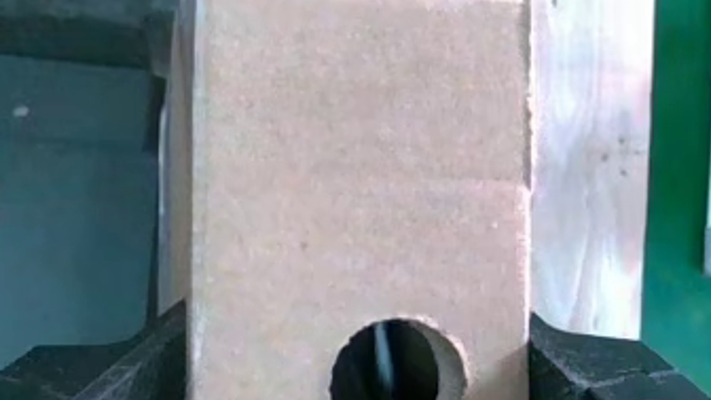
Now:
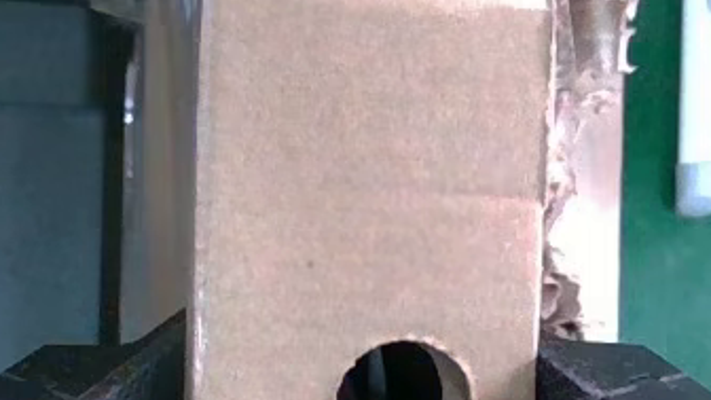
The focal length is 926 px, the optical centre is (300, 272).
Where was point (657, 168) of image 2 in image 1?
[686, 230]
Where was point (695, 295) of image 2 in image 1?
out of view
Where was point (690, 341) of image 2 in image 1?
out of view
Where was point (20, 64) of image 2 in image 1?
[97, 113]
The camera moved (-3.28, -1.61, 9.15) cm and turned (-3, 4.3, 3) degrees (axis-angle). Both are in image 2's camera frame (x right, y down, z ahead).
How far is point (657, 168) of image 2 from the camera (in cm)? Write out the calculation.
Match in image 1: (686, 230)
Lens distortion: small
Without the rotation = (686, 230) rotated by (3, -4.3, -3) degrees = (604, 165)
Parallax in x = 604 - 657 = -53 px
Pixels from centre = 604 - 300 = 304 px
Depth = (focal length × move right - pixels from centre × move ahead) / parallax = (926 × (-3.28) - 304 × 9.15) / (-53) = (-3037.28 - 2781.6) / (-53) = -5818.88 / (-53) = 109.8 cm
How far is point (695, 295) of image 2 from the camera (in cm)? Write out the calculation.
Match in image 1: out of view, so can't triangulate
Depth by eye ≈ 111.4 cm
